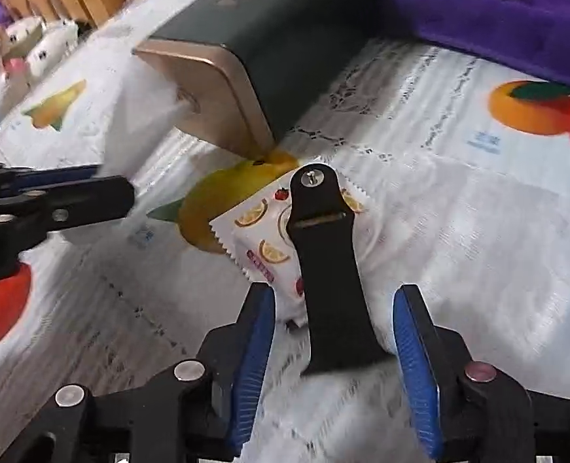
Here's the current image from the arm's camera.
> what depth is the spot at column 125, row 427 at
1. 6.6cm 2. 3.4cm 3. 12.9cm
1.
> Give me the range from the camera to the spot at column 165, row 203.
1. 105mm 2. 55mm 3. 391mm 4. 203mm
4.
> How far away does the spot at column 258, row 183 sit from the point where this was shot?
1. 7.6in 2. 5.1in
1.
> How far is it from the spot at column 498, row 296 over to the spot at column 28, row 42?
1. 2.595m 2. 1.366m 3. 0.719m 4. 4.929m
2.
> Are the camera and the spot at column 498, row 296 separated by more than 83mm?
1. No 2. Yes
2.
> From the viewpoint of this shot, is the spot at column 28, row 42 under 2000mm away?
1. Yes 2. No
1.
